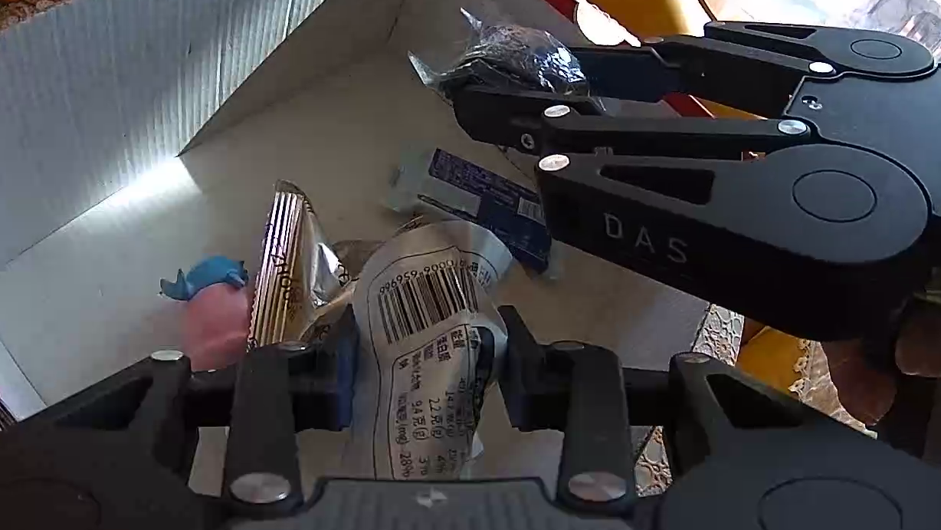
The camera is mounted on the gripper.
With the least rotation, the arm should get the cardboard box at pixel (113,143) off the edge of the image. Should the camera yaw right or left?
right
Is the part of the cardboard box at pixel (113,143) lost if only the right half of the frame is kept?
yes
